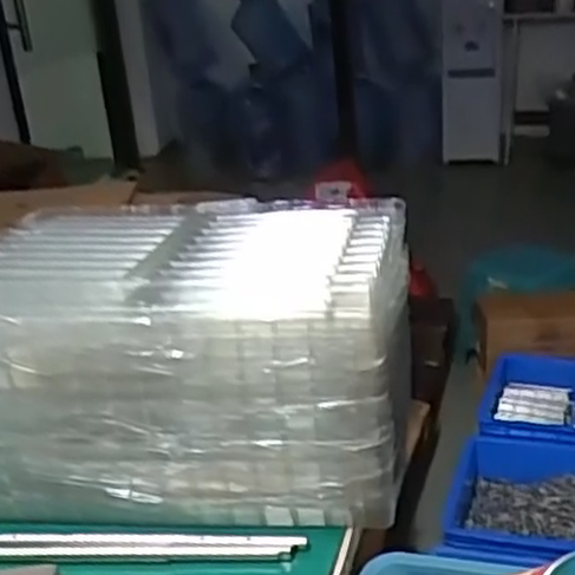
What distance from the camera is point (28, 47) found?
8.665ft

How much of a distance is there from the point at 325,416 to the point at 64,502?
17.7cm

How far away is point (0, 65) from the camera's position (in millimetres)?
2416

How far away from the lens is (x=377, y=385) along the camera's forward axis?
1.572ft

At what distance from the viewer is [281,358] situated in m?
0.483

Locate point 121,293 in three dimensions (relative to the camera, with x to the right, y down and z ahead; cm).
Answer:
(-9.3, 0.4, 49.7)

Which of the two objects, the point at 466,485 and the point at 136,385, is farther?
the point at 466,485

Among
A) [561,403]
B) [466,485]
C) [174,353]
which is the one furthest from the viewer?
[561,403]

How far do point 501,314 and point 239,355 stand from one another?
144.7 centimetres

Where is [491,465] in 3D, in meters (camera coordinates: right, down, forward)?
(0.371, 0.324, 1.546)

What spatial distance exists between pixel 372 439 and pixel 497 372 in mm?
1378

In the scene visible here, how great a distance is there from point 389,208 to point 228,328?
6.95 inches

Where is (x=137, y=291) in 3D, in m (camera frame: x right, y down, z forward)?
(-0.083, 0.003, 0.494)

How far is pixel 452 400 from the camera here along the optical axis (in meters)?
1.857

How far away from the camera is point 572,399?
176.7cm

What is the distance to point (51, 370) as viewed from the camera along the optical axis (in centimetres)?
50.4

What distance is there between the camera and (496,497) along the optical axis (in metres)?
1.482

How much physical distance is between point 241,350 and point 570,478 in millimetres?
1145

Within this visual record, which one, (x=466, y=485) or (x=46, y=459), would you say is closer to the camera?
(x=46, y=459)

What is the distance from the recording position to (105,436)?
512 mm

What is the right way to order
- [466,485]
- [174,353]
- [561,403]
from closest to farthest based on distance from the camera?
[174,353], [466,485], [561,403]

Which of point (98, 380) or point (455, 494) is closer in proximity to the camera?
point (98, 380)

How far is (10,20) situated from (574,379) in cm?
177.5
